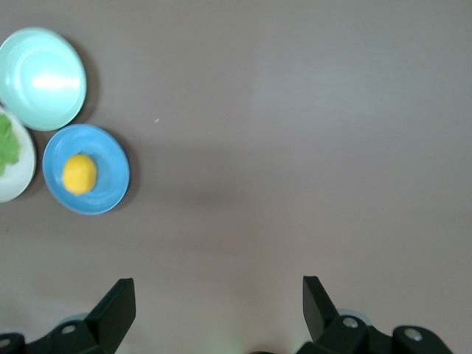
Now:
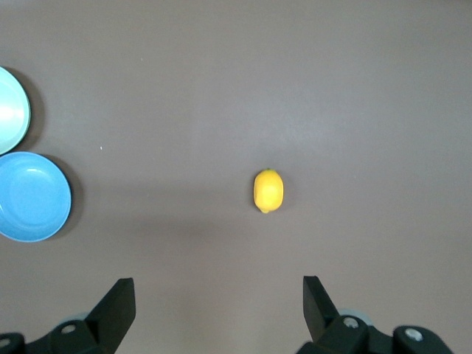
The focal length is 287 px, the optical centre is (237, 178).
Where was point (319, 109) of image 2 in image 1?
[396, 77]
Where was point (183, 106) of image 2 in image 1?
[243, 75]
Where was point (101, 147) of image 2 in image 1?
[157, 119]
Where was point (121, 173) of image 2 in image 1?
[178, 147]
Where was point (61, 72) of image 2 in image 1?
[114, 39]
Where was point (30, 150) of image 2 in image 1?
[87, 122]
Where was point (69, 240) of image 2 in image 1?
[128, 213]
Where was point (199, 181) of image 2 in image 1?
[259, 155]
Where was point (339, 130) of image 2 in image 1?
[417, 100]
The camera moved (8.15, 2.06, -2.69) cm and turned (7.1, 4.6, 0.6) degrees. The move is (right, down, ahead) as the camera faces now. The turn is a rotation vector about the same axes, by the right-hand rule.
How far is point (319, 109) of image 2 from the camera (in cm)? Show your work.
In image 1: (396, 77)
Lens distortion: small
Corrected for the turn = (396, 77) rotated by (-7.1, -4.6, -0.6) degrees = (362, 117)
Shift in x = 362 − 319 = 43 px
Pixels from centre = 362 − 237 = 125 px
Depth = (focal length × move right − pixels from centre × move ahead) / shift = (287 × 8.15 − 125 × (-2.69)) / 43 = (2339.05 − (-336.25)) / 43 = 2675.3 / 43 = 62.2 cm
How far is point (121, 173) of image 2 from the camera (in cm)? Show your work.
In image 1: (178, 147)
Lens distortion: small
Corrected for the turn = (178, 147) rotated by (-7.1, -4.6, -0.6) degrees = (154, 183)
Shift in x = 154 − 121 = 33 px
Pixels from centre = 154 − 237 = -83 px
Depth = (focal length × move right − pixels from centre × move ahead) / shift = (287 × 8.15 − (-83) × (-2.69)) / 33 = (2339.05 − 223.27) / 33 = 2115.78 / 33 = 64.1 cm
